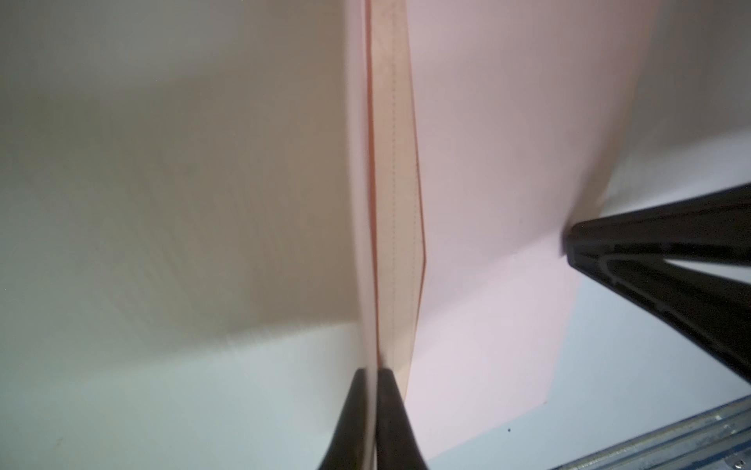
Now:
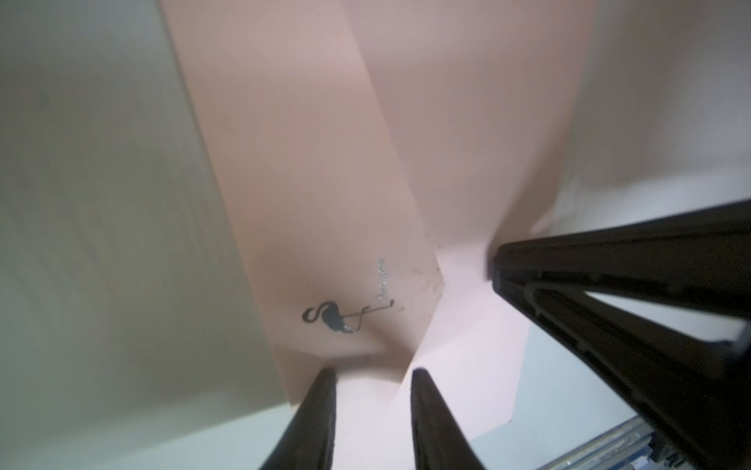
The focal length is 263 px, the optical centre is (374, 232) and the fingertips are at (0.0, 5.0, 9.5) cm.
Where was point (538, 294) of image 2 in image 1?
[613, 264]
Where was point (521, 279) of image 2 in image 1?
[595, 252]
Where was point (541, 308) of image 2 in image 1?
[617, 276]
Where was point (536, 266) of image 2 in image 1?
[608, 240]
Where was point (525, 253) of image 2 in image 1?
[596, 230]
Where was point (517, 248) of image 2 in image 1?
[588, 227]
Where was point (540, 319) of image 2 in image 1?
[616, 287]
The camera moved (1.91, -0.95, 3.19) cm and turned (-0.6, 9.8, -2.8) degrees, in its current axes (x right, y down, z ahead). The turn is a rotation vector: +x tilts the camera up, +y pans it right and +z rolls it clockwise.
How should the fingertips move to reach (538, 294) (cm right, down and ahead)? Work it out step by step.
In image 1: (613, 264)
Lens distortion: small, but non-square pixels can throw off triangulation
Depth ≈ 9.0 cm
Right of the camera = (x - centre x) · depth / focal length = (538 - 374) · 9.0 / 263 = 5.6 cm
Down from the camera = (y - centre y) · depth / focal length = (294 - 232) · 9.0 / 263 = 2.1 cm
From the fingertips = (right, down, depth) - fingertips = (5.6, 2.1, 9.0) - (0.0, 5.0, 9.5) = (5.6, -2.9, -0.5) cm
Is that point where the fingertips would close? no
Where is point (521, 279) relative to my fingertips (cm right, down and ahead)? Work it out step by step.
In image 1: (595, 252)
Lens distortion: small, but non-square pixels can throw off triangulation
Depth ≈ 9.5 cm
Right of the camera = (x - centre x) · depth / focal length = (521 - 374) · 9.5 / 263 = 5.3 cm
Down from the camera = (y - centre y) · depth / focal length = (279 - 232) · 9.5 / 263 = 1.7 cm
From the fingertips = (right, down, depth) - fingertips = (5.3, 1.7, 9.5) - (0.0, 5.0, 9.5) = (5.3, -3.3, 0.0) cm
Is that point where the fingertips would close? no
